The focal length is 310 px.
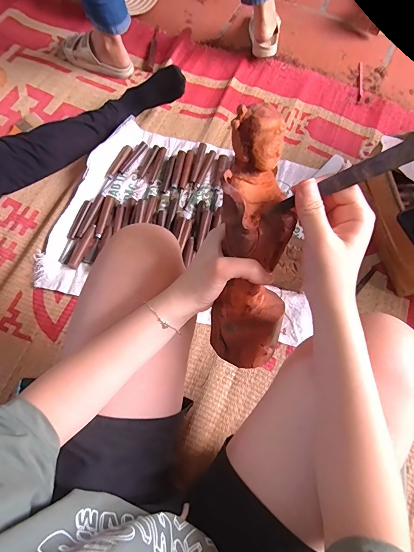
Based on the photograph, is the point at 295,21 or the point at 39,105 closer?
the point at 39,105

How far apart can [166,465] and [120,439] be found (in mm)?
81

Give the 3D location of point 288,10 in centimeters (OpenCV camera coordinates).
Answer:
(27.5, -90.0, 106.2)

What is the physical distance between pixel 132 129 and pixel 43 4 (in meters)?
0.663

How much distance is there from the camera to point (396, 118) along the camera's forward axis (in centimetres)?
87.9

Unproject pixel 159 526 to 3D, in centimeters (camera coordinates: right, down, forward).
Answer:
(-4.7, 24.6, 30.8)

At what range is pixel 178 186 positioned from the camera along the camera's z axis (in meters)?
0.800

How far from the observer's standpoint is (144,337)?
0.321 metres

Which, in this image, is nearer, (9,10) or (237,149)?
(237,149)

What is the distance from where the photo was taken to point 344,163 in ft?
2.683

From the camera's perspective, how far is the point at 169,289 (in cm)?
32.6

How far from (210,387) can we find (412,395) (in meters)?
0.399

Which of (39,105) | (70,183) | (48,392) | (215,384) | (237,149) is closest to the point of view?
(237,149)

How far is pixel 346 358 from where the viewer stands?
26.2 cm

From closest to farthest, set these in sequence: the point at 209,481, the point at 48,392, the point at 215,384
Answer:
the point at 48,392
the point at 209,481
the point at 215,384

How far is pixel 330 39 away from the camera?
1008 mm

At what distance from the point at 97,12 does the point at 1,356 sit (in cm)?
79.8

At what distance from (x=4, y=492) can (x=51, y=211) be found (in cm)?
65.3

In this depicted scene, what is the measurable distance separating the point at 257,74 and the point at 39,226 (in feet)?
2.510

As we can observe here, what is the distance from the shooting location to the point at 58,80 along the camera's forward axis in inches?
36.50

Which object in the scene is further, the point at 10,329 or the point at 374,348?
the point at 10,329

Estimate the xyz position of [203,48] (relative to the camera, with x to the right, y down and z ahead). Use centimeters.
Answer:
(-1.2, -71.0, 97.6)

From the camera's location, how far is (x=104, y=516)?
31.9 cm
